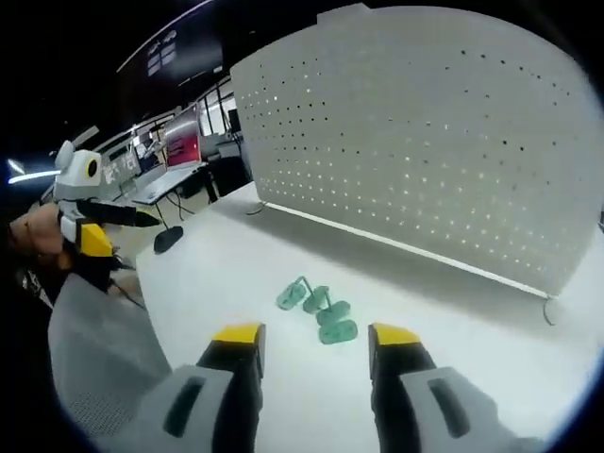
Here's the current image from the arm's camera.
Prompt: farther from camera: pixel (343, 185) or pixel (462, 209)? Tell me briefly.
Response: pixel (343, 185)

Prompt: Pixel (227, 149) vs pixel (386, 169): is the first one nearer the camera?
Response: no

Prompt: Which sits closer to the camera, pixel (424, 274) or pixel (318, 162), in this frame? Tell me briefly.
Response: Pixel (424, 274), I think.

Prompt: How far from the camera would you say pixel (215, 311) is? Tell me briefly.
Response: 0.254 m.

